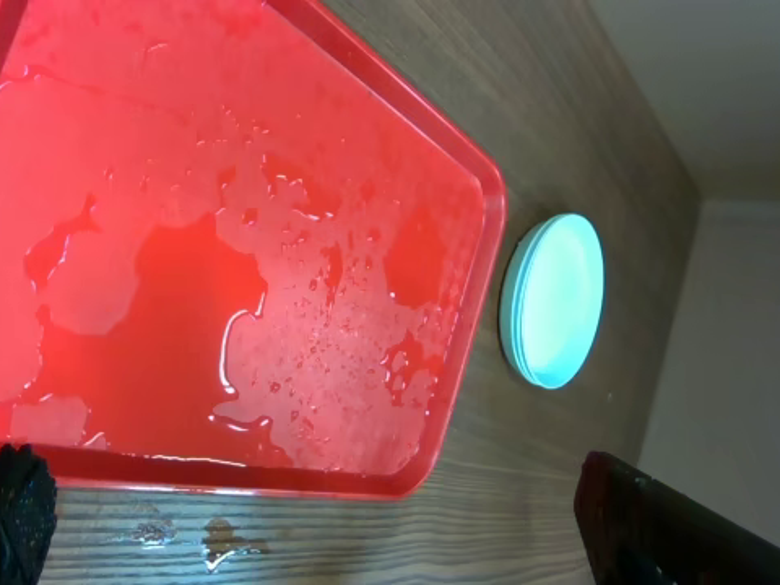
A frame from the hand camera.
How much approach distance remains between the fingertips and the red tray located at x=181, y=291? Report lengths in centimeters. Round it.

The red tray located at x=181, y=291 is 20 cm ahead.

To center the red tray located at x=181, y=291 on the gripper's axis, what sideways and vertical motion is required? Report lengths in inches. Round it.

Move the gripper 3 in to the left and 2 in down.

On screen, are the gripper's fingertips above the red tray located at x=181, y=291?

No.

